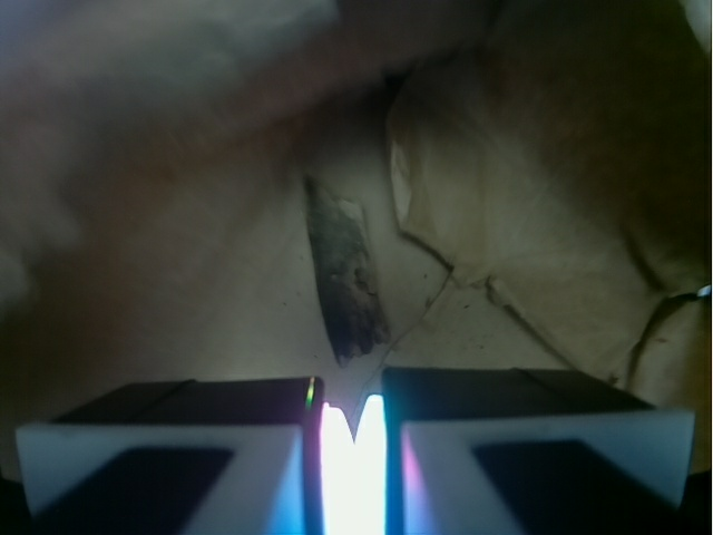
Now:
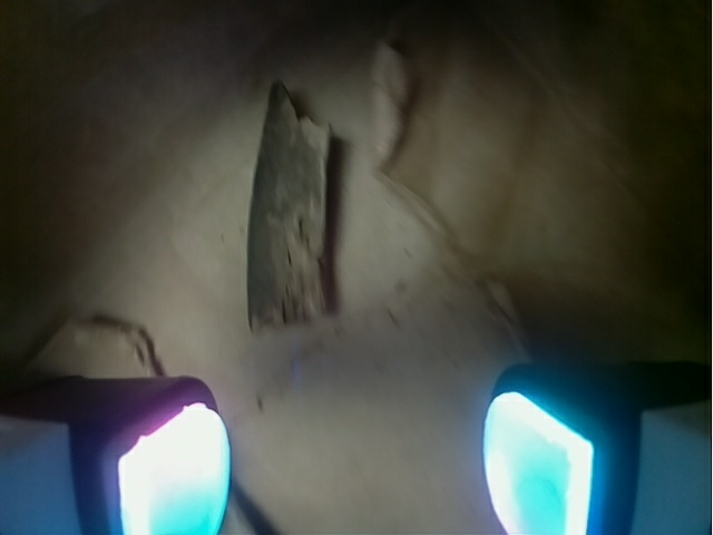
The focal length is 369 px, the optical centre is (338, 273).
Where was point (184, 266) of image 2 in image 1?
[257, 337]
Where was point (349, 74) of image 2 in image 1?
[353, 159]
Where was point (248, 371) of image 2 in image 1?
[334, 406]
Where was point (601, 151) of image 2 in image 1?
[528, 175]
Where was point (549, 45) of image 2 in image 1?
[482, 116]
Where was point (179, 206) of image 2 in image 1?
[243, 288]
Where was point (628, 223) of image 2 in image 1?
[558, 216]
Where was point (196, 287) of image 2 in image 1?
[272, 350]
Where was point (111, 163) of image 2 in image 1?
[184, 266]
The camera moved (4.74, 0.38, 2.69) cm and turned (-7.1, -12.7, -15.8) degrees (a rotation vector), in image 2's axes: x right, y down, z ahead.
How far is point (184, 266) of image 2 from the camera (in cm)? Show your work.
Match in image 1: (257, 337)
Lens distortion: small
Corrected for the turn = (257, 337) rotated by (7.1, 12.7, 15.8) degrees = (332, 278)
Parallax in x = 332 - 184 = 148 px
Pixels from centre = 332 - 338 = -6 px
Depth = (focal length · move right - pixels from centre · move ahead) / parallax = (369 · 4.74 - (-6) · 2.69) / 148 = (1749.06 - (-16.14)) / 148 = 1765.2 / 148 = 11.9 cm
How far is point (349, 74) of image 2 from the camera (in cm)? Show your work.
Match in image 1: (353, 159)
Lens distortion: small
Corrected for the turn = (353, 159) rotated by (7.1, 12.7, 15.8) degrees = (480, 122)
Parallax in x = 480 - 349 = 131 px
Pixels from centre = 480 - 338 = 142 px
Depth = (focal length · move right - pixels from centre · move ahead) / parallax = (369 · 4.74 - 142 · 2.69) / 131 = (1749.06 - 381.98) / 131 = 1367.08 / 131 = 10.4 cm
